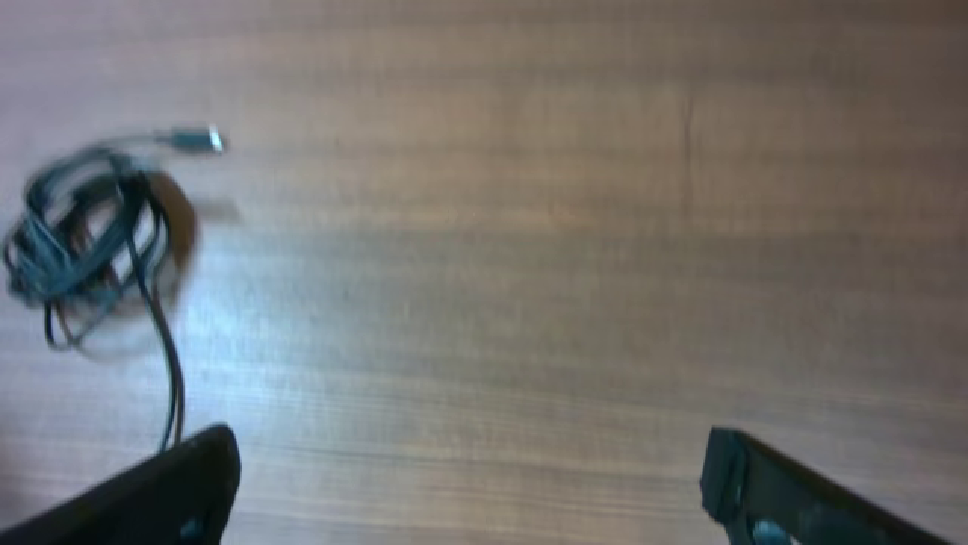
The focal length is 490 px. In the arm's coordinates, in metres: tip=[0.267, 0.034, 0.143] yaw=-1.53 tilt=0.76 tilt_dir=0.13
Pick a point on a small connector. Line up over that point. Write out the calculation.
Small connector: at (197, 141)
Going straight down, the gripper lands at: (508, 443)
Offset right in the image ≈ -0.202 m
Offset up in the image ≈ 0.186 m
Image right, in the arm's axes = (cos(yaw), sin(yaw)) = (cos(-1.53), sin(-1.53)) = (0.041, -0.999)
Image up, in the arm's axes = (-sin(yaw), cos(yaw)) = (0.999, 0.041)
Move = offset right × image right + offset up × image up = -0.202 × (0.041, -0.999) + 0.186 × (0.999, 0.041) = (0.178, 0.209) m
Goal = tip + move = (0.267, 0.034) + (0.178, 0.209) = (0.445, 0.243) m
Distance to move = √(0.178² + 0.209²) = 0.275 m
Lined up before the move (within 0.02 m)? 0.275 ≥ 0.02, so no
